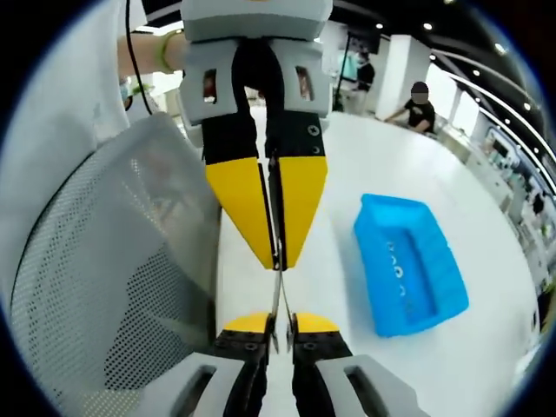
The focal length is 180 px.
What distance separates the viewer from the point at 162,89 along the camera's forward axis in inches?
92.06

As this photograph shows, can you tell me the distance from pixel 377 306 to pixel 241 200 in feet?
0.57

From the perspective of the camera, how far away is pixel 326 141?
0.43m

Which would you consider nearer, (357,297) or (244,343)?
(244,343)

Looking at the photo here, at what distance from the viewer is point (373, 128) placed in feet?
1.92

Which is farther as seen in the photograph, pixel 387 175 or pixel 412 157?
pixel 412 157

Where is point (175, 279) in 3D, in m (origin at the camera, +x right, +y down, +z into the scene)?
(-0.107, 0.058, 0.161)

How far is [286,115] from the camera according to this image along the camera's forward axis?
0.07m

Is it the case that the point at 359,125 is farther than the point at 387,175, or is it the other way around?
the point at 359,125

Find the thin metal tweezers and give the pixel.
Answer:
(277,296)

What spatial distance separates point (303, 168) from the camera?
72mm

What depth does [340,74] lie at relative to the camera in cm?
127.6

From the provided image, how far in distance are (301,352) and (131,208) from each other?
0.561 ft

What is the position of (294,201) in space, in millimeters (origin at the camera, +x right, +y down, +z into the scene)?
(5, -8, 72)

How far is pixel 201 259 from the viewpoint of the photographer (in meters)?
0.21

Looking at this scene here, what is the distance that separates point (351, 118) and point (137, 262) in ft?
2.65

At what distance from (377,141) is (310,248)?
484 mm

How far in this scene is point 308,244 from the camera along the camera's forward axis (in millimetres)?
221
